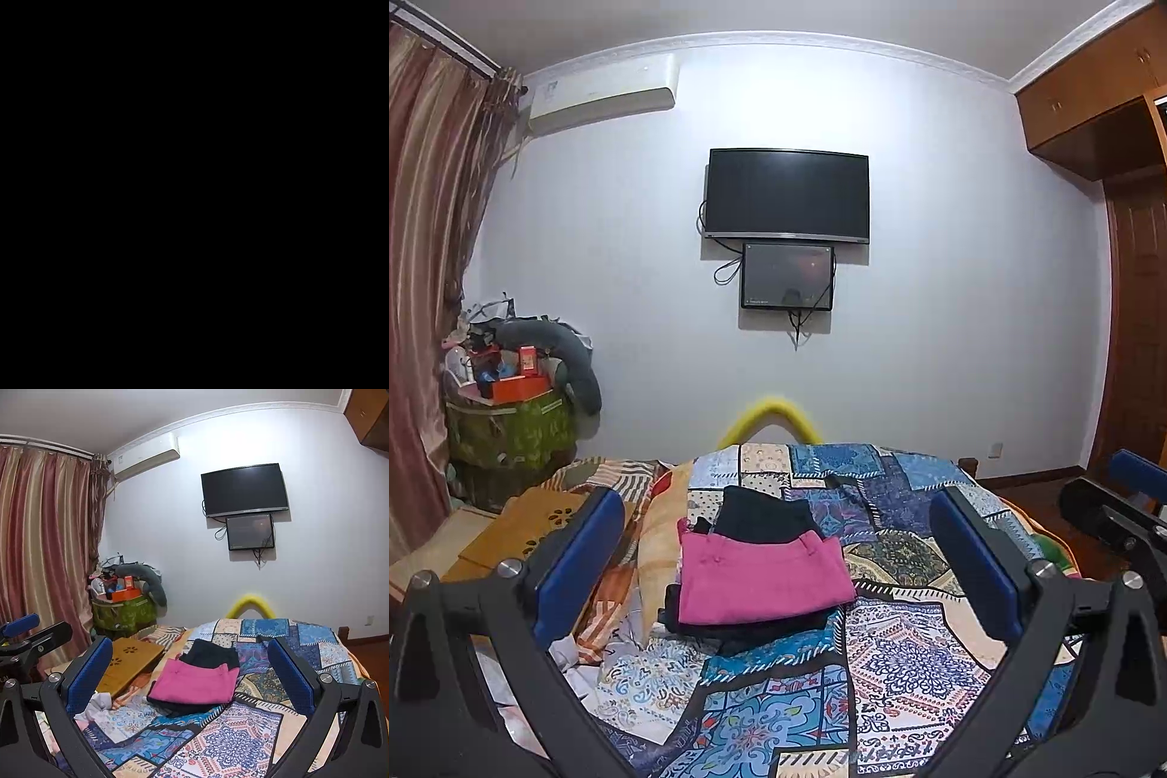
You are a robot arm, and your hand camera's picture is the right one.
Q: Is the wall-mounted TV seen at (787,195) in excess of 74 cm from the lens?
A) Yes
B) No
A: A)
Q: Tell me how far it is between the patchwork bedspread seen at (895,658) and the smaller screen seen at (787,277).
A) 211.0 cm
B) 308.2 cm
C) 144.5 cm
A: C)
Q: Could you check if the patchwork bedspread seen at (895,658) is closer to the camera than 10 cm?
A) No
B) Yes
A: A)
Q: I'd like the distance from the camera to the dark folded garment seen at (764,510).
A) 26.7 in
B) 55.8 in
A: A)
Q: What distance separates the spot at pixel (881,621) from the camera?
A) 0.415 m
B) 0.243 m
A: A)
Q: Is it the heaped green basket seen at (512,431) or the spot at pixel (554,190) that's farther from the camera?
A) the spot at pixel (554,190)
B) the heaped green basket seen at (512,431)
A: A)
